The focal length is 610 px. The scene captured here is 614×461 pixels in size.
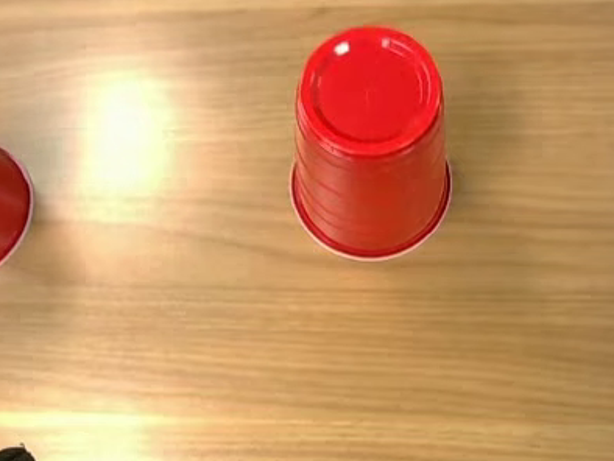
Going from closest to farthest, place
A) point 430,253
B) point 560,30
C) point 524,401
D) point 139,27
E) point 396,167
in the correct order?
1. point 396,167
2. point 524,401
3. point 430,253
4. point 560,30
5. point 139,27

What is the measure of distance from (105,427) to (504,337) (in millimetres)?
232

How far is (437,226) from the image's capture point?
1.159 feet

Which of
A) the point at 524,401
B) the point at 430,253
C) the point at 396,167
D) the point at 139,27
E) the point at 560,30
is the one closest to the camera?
the point at 396,167

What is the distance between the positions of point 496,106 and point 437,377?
16.9 cm

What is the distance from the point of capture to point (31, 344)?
0.36 meters

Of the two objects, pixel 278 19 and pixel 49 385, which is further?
pixel 278 19

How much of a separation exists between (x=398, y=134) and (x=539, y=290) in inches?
5.74

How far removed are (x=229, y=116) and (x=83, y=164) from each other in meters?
0.10

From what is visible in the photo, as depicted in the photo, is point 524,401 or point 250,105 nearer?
point 524,401

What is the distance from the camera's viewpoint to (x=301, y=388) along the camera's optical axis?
1.105 ft

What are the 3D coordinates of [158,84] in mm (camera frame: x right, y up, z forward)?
(-96, 94, 400)

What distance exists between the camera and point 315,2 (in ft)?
1.33

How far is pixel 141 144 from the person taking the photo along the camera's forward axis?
390 mm

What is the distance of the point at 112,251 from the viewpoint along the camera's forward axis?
1.220 feet

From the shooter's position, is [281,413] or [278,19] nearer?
[281,413]

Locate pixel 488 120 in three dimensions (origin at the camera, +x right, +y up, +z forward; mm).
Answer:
(111, 67, 369)

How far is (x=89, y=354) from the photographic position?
35.5 cm

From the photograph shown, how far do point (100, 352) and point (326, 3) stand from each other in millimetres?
262

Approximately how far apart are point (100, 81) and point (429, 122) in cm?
24.6

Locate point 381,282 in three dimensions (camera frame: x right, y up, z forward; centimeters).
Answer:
(4.3, -3.0, 34.9)

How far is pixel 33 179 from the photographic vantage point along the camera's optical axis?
39.1cm

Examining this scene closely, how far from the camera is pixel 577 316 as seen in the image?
0.33 m
